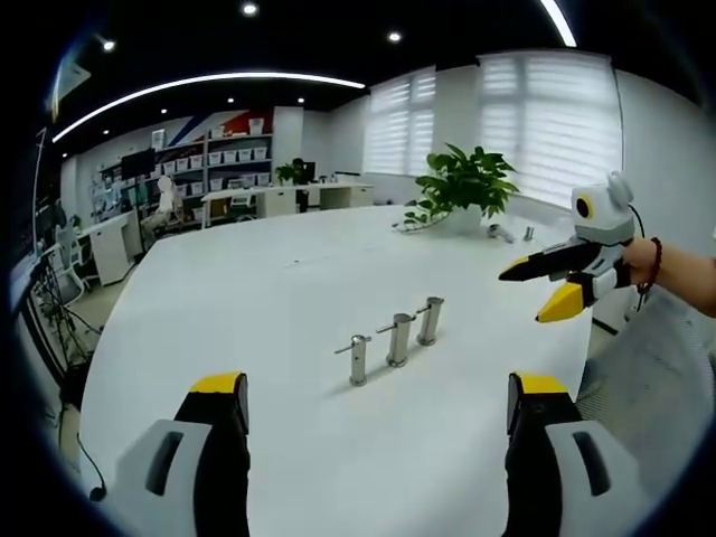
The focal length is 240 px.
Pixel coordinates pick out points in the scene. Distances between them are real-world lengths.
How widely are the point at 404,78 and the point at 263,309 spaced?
164.83 inches

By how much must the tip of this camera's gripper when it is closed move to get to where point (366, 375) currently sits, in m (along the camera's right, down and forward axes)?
(-0.012, 0.060, 0.139)

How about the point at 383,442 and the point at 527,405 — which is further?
the point at 383,442

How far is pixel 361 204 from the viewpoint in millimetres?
3411

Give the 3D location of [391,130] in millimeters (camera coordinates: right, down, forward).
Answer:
(286, -2378, 3435)

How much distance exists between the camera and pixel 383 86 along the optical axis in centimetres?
333.0

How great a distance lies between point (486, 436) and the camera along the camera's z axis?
0.566 feet

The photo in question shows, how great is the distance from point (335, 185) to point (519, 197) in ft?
8.238

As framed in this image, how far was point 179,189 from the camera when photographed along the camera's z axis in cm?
342.7

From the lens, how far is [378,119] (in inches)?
142.14

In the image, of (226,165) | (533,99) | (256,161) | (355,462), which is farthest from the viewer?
(256,161)

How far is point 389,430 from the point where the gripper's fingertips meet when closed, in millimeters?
118

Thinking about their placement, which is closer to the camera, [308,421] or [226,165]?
[308,421]

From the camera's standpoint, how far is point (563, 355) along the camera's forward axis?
26.7 cm

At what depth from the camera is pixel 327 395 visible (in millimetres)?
224

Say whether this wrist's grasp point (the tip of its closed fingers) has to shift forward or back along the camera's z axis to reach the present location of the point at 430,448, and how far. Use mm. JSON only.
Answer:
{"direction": "forward", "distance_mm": 53}

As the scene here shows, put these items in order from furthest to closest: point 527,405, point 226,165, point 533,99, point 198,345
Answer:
1. point 226,165
2. point 533,99
3. point 198,345
4. point 527,405

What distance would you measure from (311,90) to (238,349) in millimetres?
5659

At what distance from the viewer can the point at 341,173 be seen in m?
3.955

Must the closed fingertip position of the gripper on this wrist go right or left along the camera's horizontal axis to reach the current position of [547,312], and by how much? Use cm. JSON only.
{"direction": "right", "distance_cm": 14.6}

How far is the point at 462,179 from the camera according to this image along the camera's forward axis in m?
0.769

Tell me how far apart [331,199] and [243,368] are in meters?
3.793

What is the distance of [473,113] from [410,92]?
1.316 m

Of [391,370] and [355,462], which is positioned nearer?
[355,462]

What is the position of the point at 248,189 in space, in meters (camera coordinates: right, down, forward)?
(-1.868, -1.242, 3.027)

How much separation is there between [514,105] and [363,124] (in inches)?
118.96

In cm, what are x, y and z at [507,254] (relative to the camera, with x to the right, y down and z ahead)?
(45.2, -6.2, 70.9)
